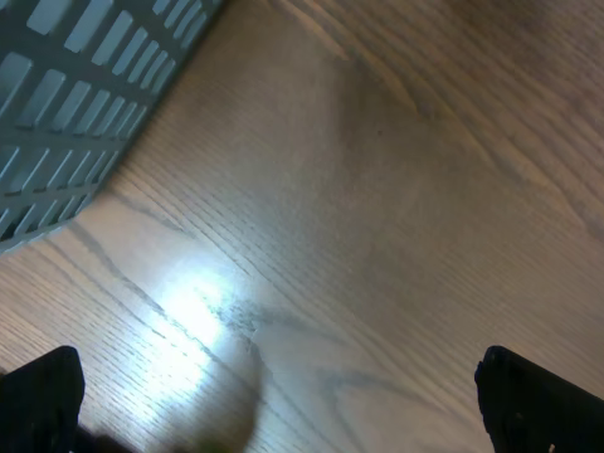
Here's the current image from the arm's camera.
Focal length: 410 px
1. please estimate depth for the spot at pixel (x=546, y=121)
Roughly 31.9 centimeters
2. How distant is the spot at pixel (x=524, y=248) from the spot at pixel (x=468, y=264)?
Roughly 4.4 centimeters
3. What's the distance from my viewpoint to the spot at pixel (x=524, y=248)?
Roughly 32.8 centimeters
4. Estimate the distance between the camera and the spot at pixel (x=167, y=332).
Roughly 33.6 centimeters
5. Depth of the spot at pixel (x=190, y=243) from the viewer?
Roughly 32.8 centimeters
6. What is the Euclidean distance between the spot at pixel (x=312, y=407) and the spot at pixel (x=228, y=331)?
Roughly 9.5 centimeters
7. Depth estimate for the spot at pixel (x=312, y=407), please.
Roughly 34.2 centimeters
